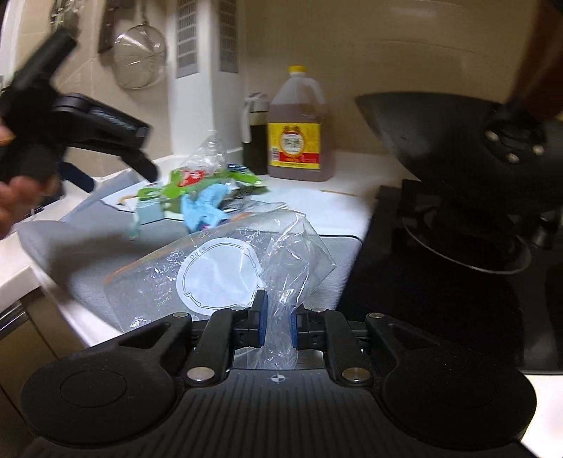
Q: In this image, which is closer: point <119, 375> or the black wok at <457, 148>?
a. point <119, 375>
b. the black wok at <457, 148>
A: a
Q: dist the black wok at <457, 148> to point <245, 59>?
a. 15.6 cm
b. 31.0 cm
c. 61.5 cm
d. 121.9 cm
A: c
Q: what depth is point <384, 73> at
a. 10.7 cm
b. 5.1 cm
c. 46.7 cm
d. 22.4 cm
A: c
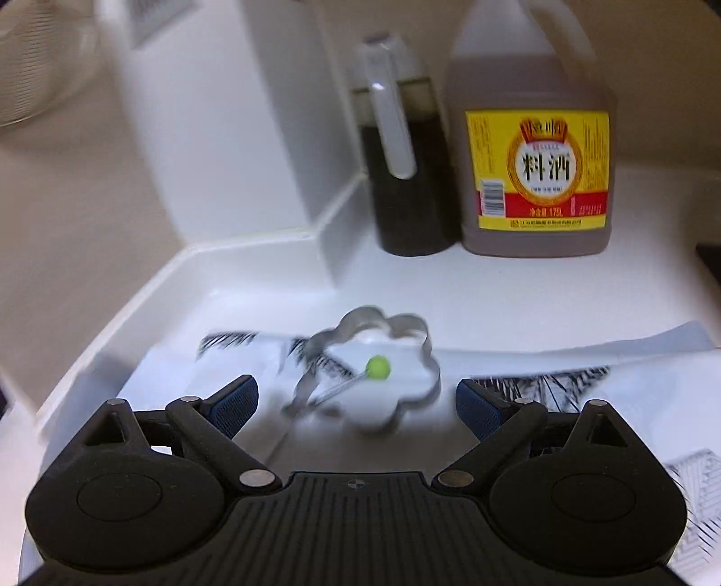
Q: In this image, which is closer: point <341, 134> or point <615, 484>?
a. point <341, 134>
b. point <615, 484>
A: b
Q: dist point <501, 368> to point <481, 299>?
a. 12.1 cm
b. 8.2 cm
A: b
Q: what depth is point <501, 368> at
a. 16.1 cm
b. 8.7 cm
c. 29.9 cm
A: a
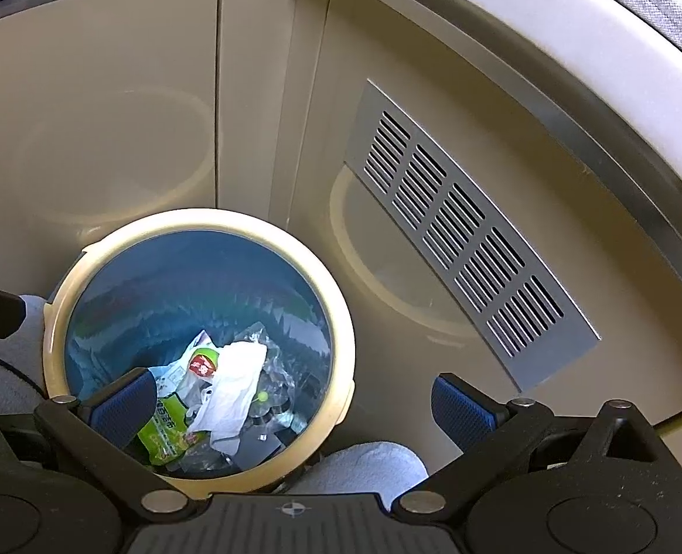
Q: In this image, which is closer: the tissue at <235, 384> or point <168, 119>?
a. the tissue at <235, 384>
b. point <168, 119>
A: b
Q: dist the metal vent grille at <463, 243> to the tissue at <235, 384>?
a. 57.7 cm
b. 33.9 cm
A: b
Q: what depth is point <542, 258> at
a. 5.4 cm
b. 22.4 cm
c. 11.0 cm
d. 45.7 cm
A: b
